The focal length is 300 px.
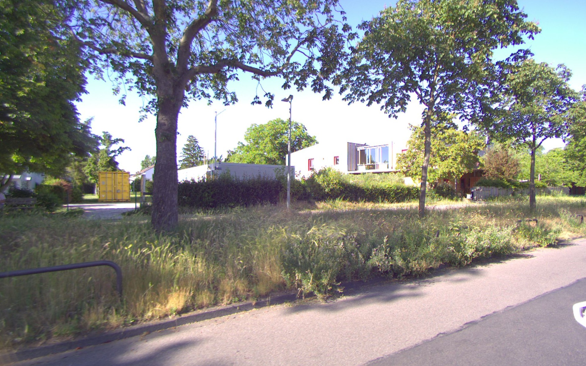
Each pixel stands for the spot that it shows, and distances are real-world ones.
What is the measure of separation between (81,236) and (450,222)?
7.69 m

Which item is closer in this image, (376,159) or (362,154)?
(376,159)

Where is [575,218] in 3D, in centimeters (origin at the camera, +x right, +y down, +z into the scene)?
(1148, 139, 1226)

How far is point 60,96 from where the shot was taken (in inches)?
452

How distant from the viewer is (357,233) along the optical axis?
6524 millimetres

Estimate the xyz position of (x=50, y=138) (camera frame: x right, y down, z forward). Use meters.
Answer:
(-9.44, -1.67, 11.85)

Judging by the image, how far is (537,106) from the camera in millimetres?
13456

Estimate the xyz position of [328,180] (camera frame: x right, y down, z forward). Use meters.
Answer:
(2.26, -0.13, 19.17)

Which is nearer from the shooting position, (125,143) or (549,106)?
(549,106)

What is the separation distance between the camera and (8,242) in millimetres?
4797

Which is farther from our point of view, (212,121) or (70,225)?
(212,121)

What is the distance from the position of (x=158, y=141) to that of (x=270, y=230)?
2.99 metres

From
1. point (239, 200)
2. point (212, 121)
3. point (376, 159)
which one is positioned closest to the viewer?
point (239, 200)

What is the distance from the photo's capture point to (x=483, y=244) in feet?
22.3

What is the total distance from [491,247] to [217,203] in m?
12.3

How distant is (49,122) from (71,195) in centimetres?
1738

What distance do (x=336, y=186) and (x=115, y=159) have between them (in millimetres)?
41261

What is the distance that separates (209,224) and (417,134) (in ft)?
82.0

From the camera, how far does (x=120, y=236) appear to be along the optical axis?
5644 millimetres

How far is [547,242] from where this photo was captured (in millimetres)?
8849

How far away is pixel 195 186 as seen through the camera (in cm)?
1532

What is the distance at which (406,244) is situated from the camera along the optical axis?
650 cm

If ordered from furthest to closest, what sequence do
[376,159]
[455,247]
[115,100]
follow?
[376,159]
[115,100]
[455,247]
